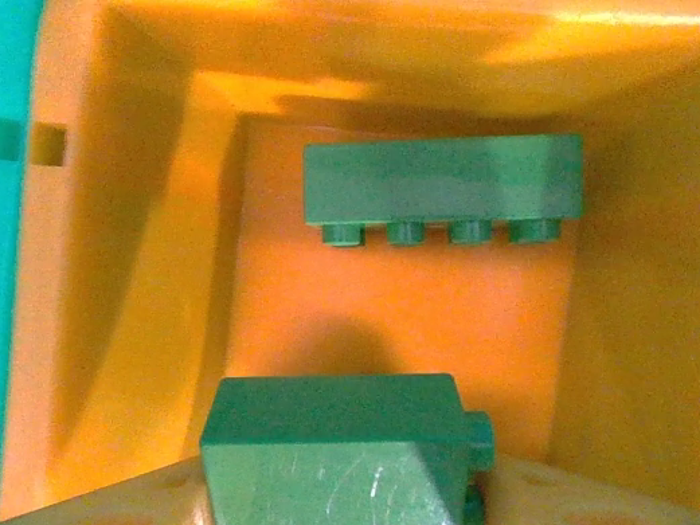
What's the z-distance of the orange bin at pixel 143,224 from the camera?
Looks like 10.5 centimetres.
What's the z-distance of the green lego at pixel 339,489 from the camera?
Looks like 7.8 centimetres.
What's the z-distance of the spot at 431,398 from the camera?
Looks like 8.4 centimetres.
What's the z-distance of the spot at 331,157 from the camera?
Looks like 12.0 centimetres.
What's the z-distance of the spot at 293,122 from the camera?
Looks like 14.7 centimetres.
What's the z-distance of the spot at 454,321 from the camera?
Looks like 14.6 centimetres.
